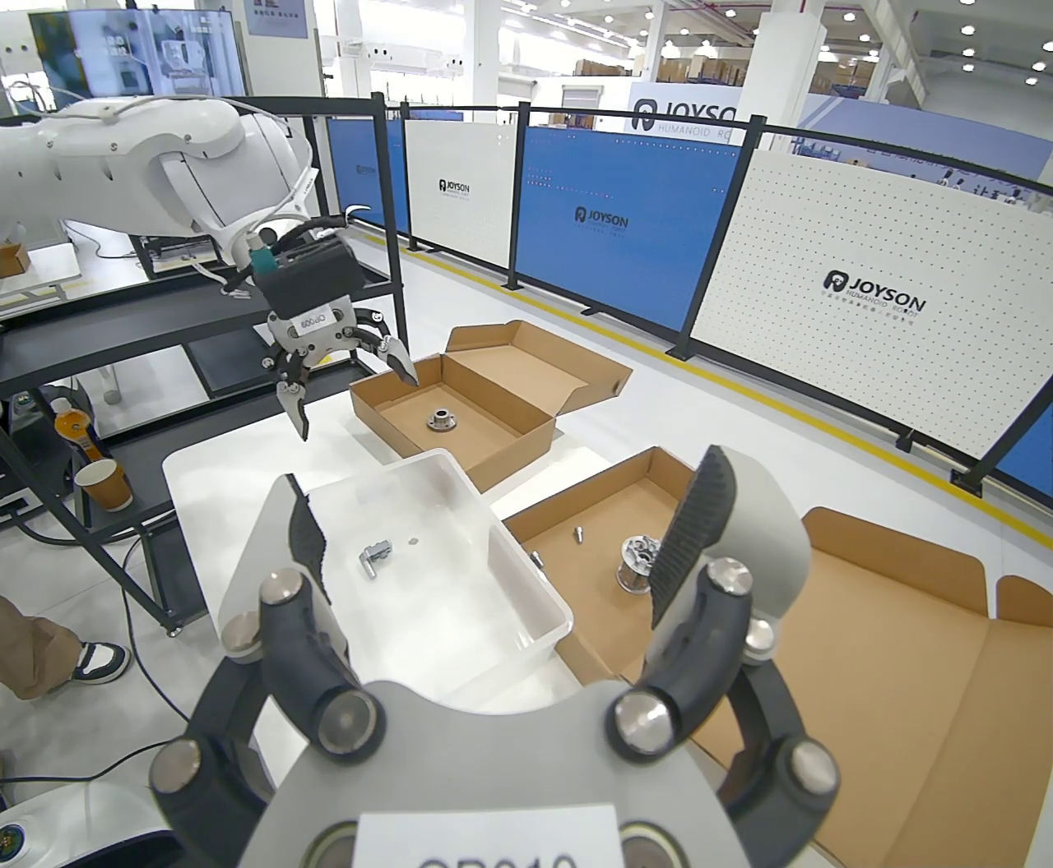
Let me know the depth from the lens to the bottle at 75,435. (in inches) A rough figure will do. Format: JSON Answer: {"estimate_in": 29}
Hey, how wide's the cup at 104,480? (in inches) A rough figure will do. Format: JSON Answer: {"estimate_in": 3}
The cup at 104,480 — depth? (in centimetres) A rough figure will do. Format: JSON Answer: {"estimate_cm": 72}
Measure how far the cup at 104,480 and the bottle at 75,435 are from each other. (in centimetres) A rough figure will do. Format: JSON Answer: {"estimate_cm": 12}
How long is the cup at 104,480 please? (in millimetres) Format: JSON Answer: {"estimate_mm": 109}
